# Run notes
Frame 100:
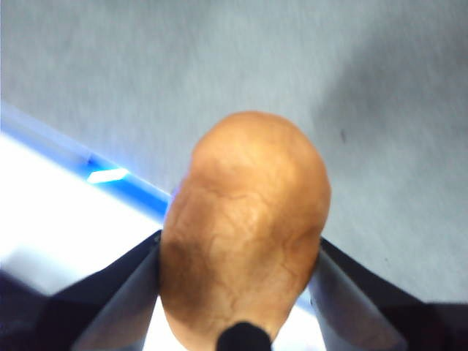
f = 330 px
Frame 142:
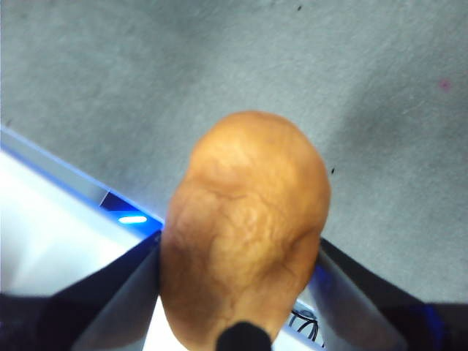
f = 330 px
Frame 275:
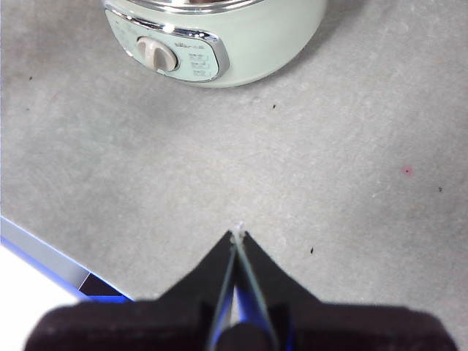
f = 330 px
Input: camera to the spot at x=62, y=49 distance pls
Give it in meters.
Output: Approximately 0.415 m.
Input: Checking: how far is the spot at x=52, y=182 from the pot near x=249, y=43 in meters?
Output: Approximately 0.266 m.
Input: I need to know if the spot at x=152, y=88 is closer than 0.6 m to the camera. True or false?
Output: True.
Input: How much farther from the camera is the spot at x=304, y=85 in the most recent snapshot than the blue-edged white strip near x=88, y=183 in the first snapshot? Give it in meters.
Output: 0.065 m.
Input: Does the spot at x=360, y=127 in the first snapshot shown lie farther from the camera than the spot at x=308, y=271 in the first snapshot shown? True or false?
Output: True.
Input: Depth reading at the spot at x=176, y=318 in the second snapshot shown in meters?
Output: Approximately 0.103 m.
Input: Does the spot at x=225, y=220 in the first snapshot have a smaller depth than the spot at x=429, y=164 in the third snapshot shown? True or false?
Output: True.
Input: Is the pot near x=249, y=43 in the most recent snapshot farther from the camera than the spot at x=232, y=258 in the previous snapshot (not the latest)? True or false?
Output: True.
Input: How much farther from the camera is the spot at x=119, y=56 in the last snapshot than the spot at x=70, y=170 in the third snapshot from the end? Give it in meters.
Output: 0.092 m.
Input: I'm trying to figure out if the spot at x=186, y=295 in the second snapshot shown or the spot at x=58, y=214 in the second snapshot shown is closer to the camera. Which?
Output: The spot at x=186, y=295 in the second snapshot shown.
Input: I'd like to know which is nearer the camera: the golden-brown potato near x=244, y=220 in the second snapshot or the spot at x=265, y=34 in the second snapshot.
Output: The golden-brown potato near x=244, y=220 in the second snapshot.
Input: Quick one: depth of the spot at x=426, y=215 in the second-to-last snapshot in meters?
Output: Approximately 0.320 m.
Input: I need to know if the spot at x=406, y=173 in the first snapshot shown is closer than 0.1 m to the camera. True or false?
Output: False.
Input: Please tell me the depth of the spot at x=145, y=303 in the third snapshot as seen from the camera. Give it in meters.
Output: Approximately 0.057 m.
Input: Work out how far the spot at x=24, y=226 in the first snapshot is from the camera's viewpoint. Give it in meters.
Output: Approximately 0.330 m.
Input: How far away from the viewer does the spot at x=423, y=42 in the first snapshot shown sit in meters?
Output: Approximately 0.274 m.
